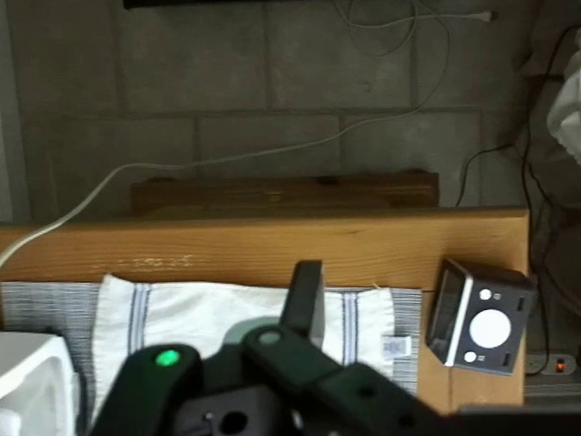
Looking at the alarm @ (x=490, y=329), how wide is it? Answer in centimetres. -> Probably around 9.6 cm.
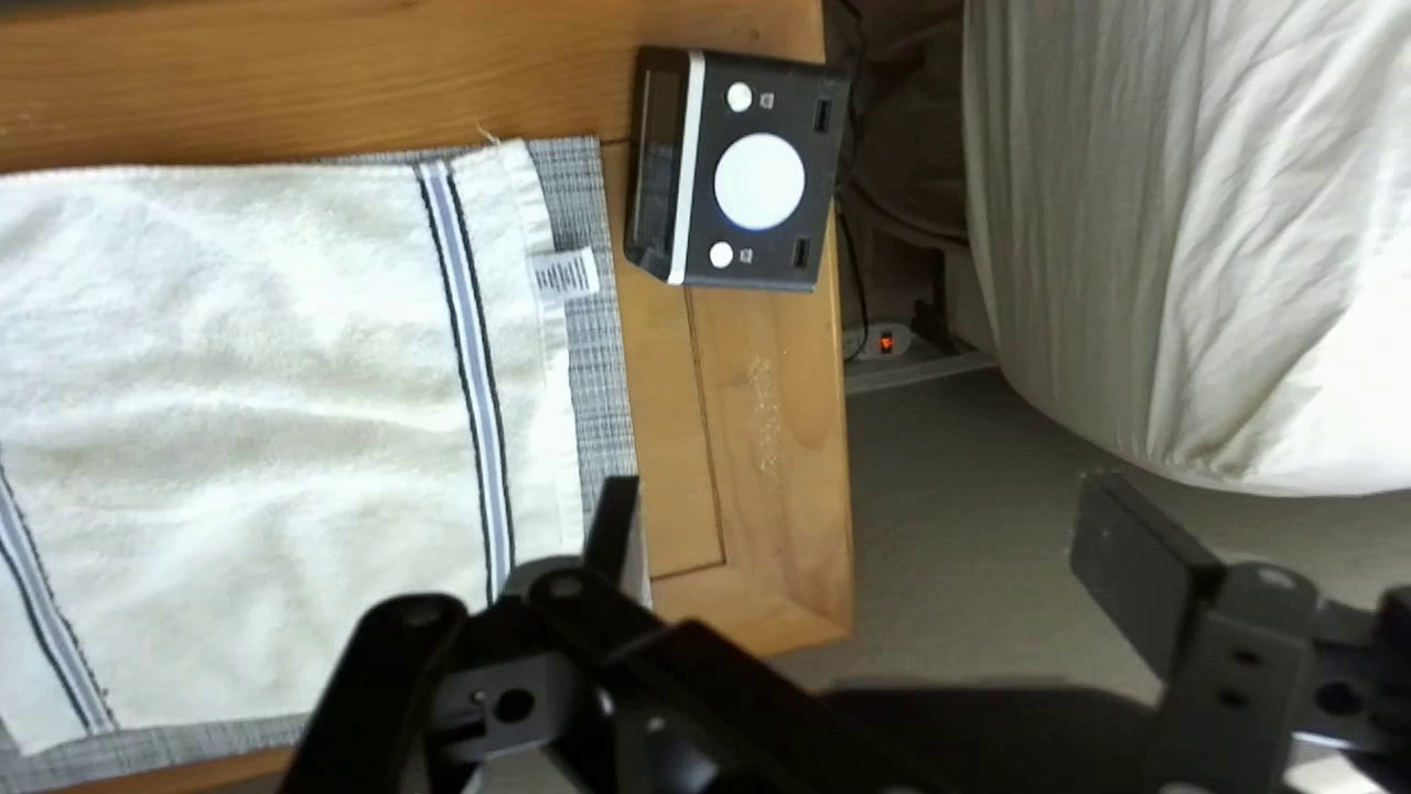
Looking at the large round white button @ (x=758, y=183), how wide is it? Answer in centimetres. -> Probably around 3.9 cm.
